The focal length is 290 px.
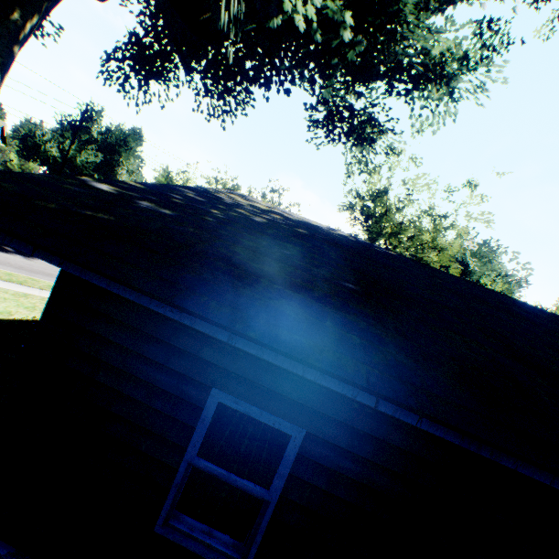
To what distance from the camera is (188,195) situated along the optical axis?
521 cm

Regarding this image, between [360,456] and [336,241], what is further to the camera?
[336,241]

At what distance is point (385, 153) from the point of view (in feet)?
76.6

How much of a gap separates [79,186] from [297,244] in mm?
2852

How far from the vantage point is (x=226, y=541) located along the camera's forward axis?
3.15 metres

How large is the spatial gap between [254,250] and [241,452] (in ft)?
17.3

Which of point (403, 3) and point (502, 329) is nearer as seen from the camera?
point (502, 329)

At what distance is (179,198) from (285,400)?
3508 mm

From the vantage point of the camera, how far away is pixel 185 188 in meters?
5.77

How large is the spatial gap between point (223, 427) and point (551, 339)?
6.74m

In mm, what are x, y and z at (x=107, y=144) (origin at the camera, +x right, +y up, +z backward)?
(-35450, 27851, -60775)

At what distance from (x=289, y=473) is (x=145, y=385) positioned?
1.73 metres

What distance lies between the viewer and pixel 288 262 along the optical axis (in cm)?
340

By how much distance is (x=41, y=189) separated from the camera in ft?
9.10

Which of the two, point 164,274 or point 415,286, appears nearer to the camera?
point 164,274

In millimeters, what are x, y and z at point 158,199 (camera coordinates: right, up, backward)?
(-1675, 1101, -4077)

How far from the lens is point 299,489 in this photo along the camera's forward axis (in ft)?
9.45

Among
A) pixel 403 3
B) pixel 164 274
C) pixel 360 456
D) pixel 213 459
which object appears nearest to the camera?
pixel 164 274

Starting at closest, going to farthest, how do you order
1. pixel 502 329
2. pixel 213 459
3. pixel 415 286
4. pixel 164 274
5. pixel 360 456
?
pixel 164 274, pixel 360 456, pixel 502 329, pixel 415 286, pixel 213 459

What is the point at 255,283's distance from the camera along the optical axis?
244cm

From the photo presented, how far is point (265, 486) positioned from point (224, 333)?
5465 millimetres

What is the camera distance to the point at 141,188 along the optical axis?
174 inches

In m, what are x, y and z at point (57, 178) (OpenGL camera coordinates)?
(-2.50, 1.13, -3.31)
